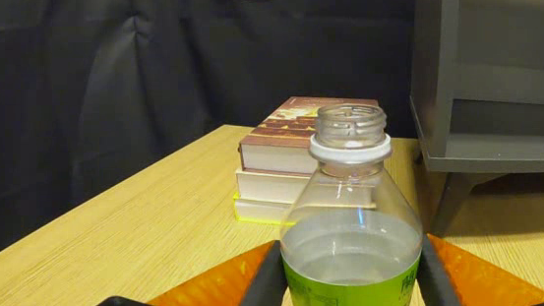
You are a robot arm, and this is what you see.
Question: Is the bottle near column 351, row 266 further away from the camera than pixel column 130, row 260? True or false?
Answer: False.

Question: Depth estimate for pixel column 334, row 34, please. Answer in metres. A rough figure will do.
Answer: It's about 0.70 metres away.

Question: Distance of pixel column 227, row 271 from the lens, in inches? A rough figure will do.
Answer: About 5 inches from the camera.

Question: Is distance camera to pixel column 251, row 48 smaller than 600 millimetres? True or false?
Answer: False.

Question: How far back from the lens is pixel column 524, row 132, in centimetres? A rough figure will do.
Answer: Its depth is about 30 centimetres.

